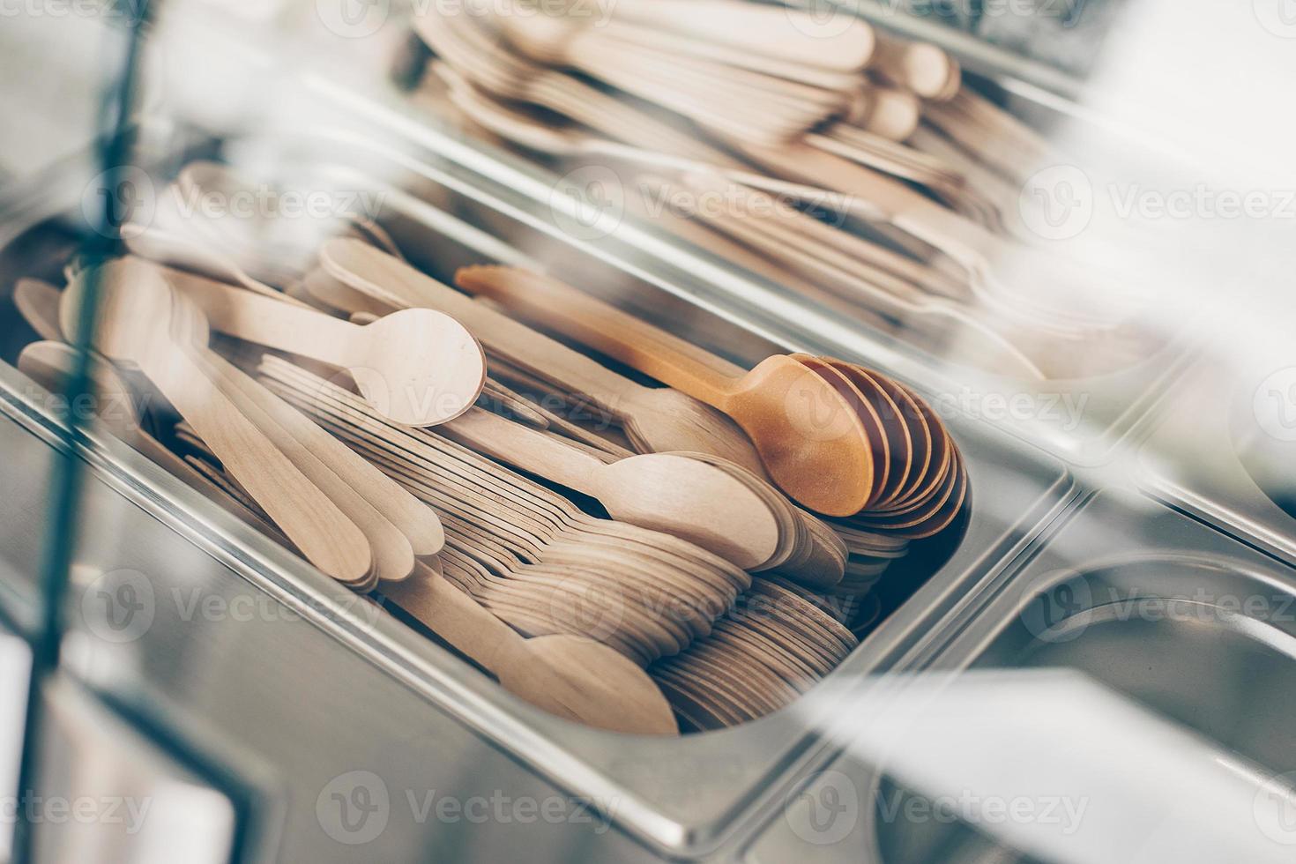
> What distance is the wooden spoon seen at (550,359) from the camera at?
~55.1 cm
> What is the range offset of the point at (50,170) behind the light wooden utensil seen at (534,537)?
~9.4 cm
> depth of the point at (1287,138)
~70.2 cm
> quick check: the spoon bowl seen at (587,684) or the point at (542,197) closer to cam?
the spoon bowl seen at (587,684)
> the depth at the point at (985,264)?
~63.7 cm
